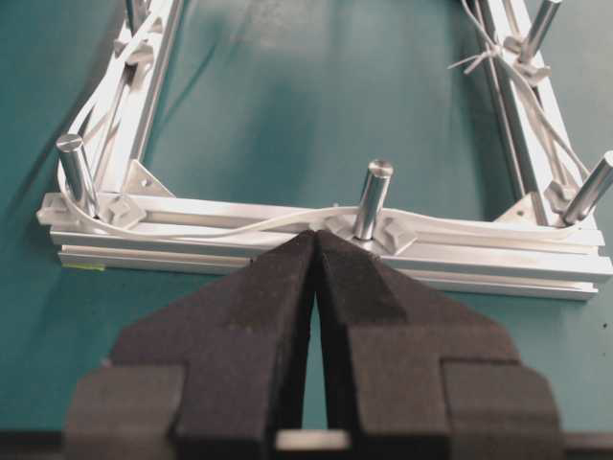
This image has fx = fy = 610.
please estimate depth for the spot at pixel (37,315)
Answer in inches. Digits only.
12.4
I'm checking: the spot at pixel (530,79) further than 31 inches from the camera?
No.
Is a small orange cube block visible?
No.
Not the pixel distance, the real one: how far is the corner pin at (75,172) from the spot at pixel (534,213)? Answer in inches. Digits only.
10.2
